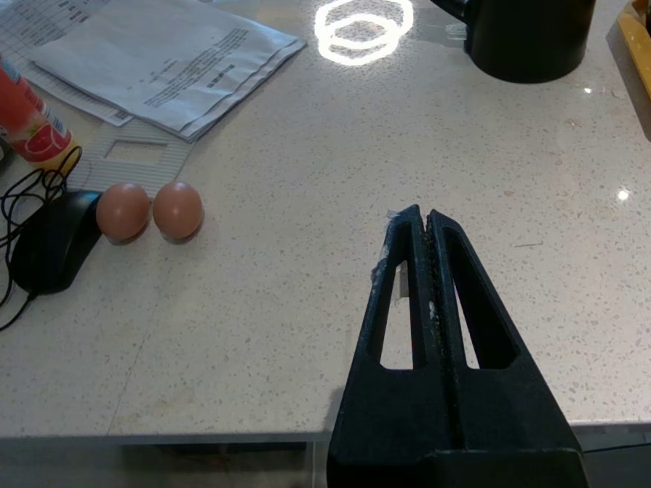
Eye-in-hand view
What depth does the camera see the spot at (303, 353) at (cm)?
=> 39.3 centimeters
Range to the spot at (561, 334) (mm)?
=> 355 millimeters
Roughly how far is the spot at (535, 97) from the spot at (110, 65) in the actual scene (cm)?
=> 54.2 centimeters
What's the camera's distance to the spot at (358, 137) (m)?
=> 0.516 meters
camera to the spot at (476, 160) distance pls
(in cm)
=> 46.7 centimeters
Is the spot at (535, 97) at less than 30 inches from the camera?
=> Yes
